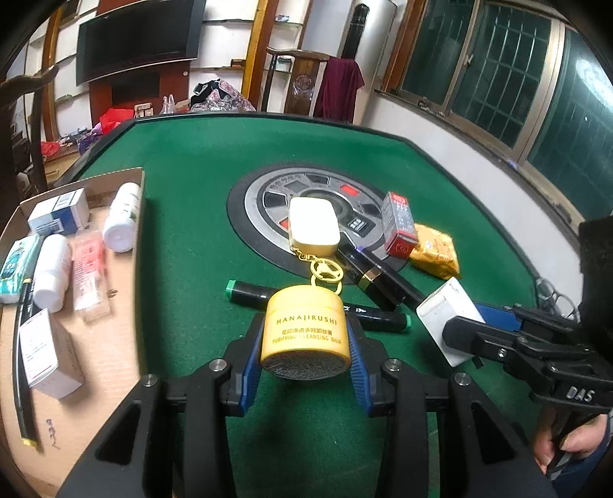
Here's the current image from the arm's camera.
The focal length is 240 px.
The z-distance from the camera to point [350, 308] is 6.6 in.
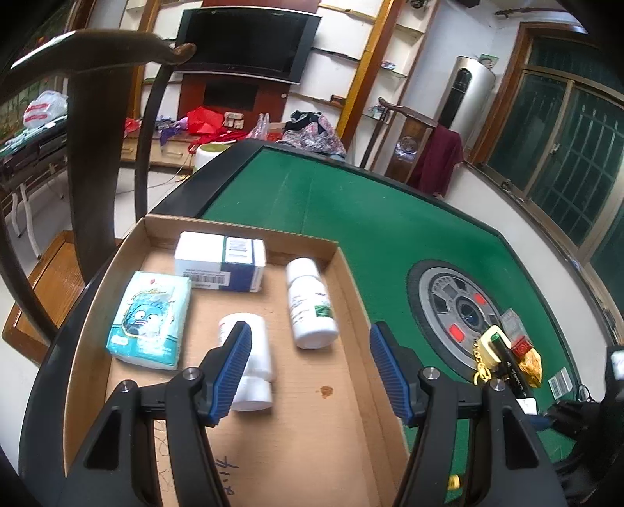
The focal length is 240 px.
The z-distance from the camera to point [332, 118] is 73.2 in.
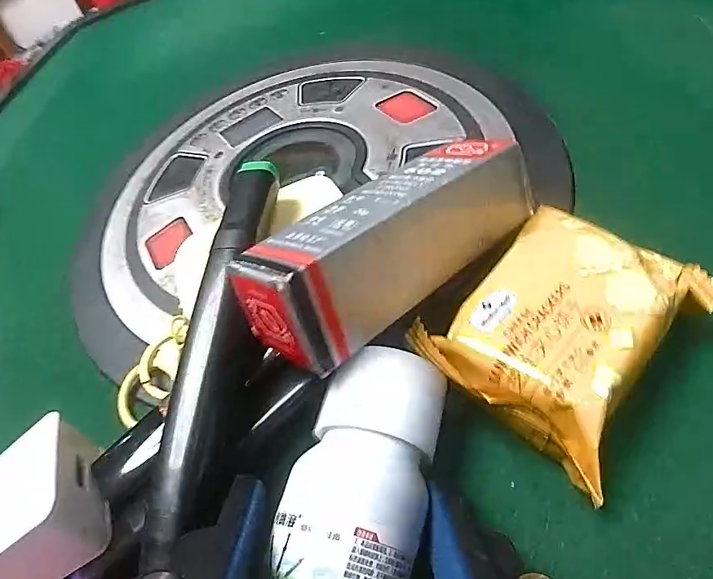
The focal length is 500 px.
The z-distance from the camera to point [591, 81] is 9.2 in.
